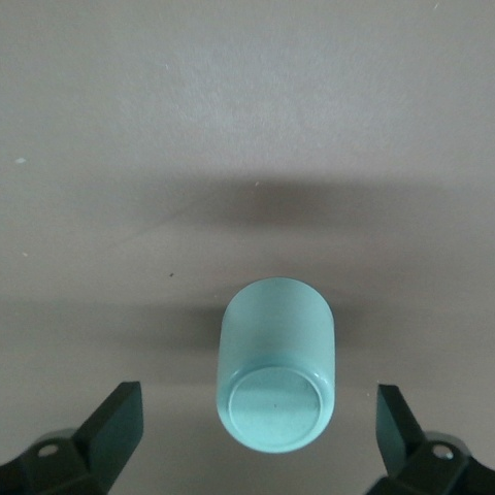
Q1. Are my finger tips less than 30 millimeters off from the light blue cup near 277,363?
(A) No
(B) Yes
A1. B

